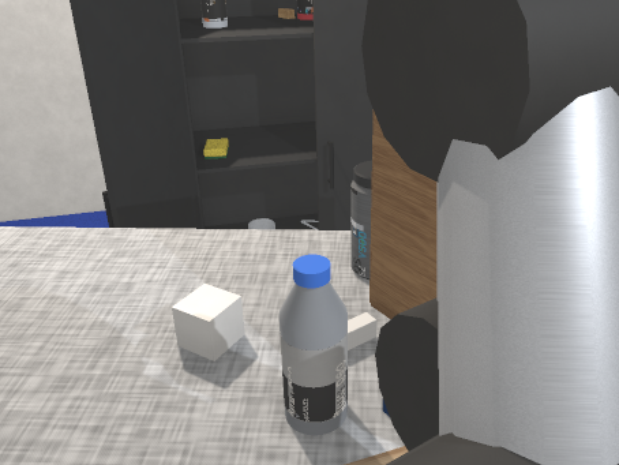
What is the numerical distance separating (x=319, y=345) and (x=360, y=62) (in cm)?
105.5

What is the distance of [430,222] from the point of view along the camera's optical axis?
1.818 ft

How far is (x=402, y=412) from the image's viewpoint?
334 mm

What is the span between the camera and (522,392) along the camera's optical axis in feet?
0.654

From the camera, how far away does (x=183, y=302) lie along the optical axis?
2.021 ft

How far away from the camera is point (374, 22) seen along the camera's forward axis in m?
0.261

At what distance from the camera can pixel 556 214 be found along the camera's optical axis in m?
0.206

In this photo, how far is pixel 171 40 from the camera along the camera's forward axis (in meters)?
1.277

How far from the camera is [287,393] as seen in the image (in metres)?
0.513

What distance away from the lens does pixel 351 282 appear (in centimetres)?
72.5

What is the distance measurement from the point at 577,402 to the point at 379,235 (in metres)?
0.435

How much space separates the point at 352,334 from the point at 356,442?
12.3 centimetres

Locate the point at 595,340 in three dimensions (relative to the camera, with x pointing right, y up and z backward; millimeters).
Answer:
(98, -37, -198)

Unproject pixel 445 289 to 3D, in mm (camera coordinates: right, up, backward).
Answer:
(55, -23, -235)

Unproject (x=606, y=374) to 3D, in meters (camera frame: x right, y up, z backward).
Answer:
(0.102, -0.049, -0.197)
